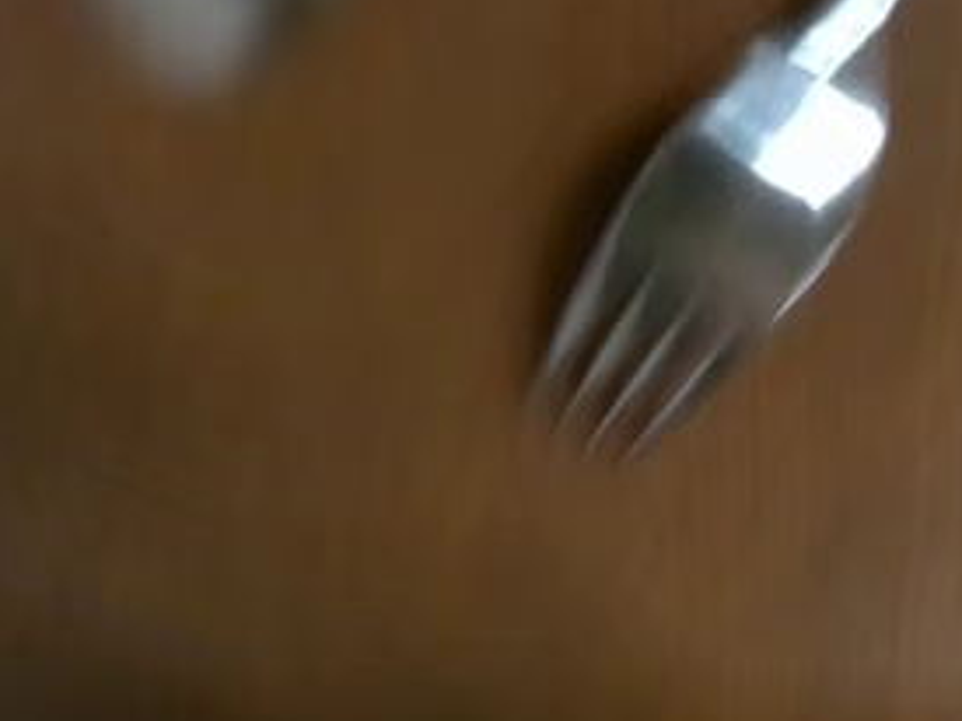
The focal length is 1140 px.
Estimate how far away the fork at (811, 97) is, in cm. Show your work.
True span ≈ 2.3 cm
Edge pixels: (749, 51), (881, 150)
Apparent span = √((881 − 749)² + (150 − 51)²) = 165 px
Depth = focal length × true span / apparent span = 1140 × 2.3 / 165 = 15.9 cm
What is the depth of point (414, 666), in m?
0.200
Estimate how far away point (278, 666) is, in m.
0.202
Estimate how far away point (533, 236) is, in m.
0.165
